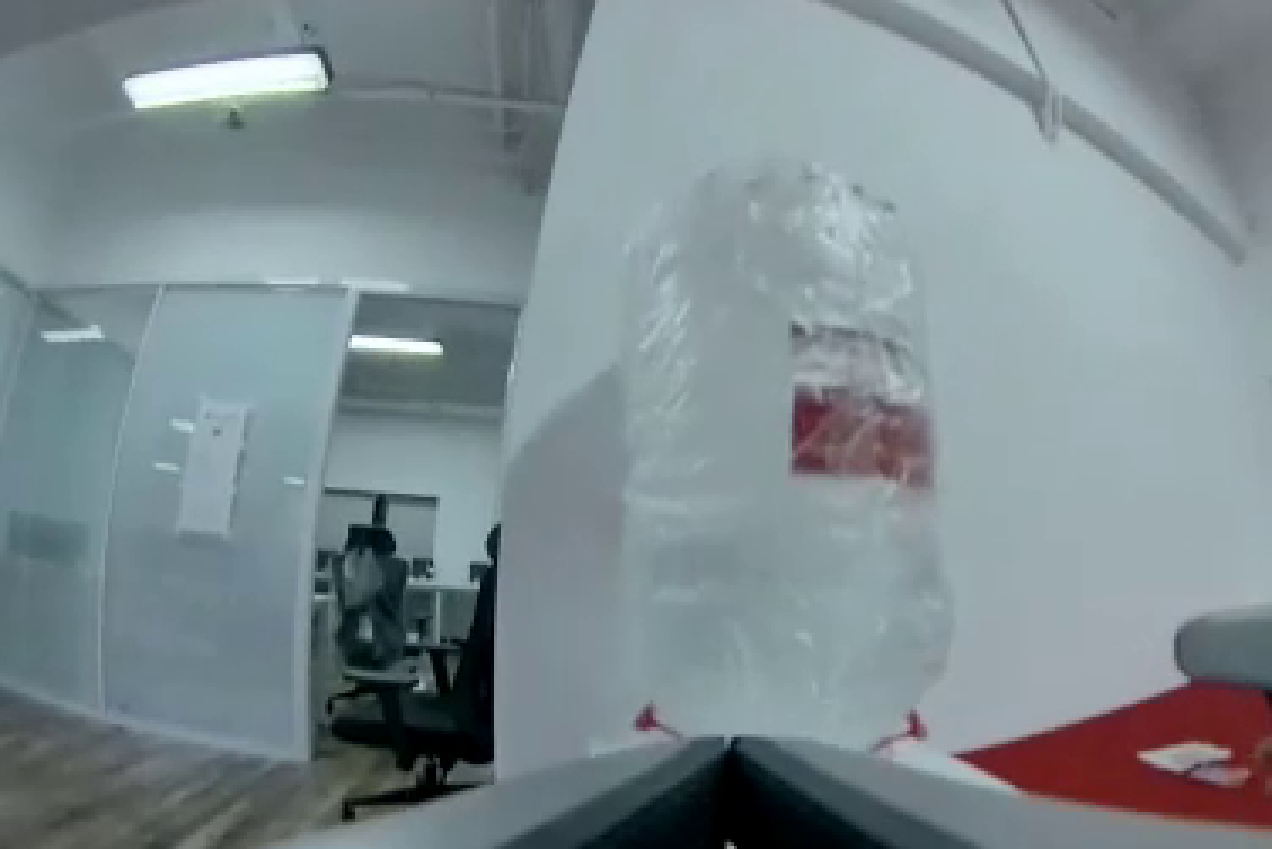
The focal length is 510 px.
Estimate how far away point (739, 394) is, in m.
0.317
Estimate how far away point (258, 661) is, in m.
1.888
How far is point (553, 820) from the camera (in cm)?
6.8
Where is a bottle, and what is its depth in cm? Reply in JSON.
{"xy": [783, 569], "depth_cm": 29.2}
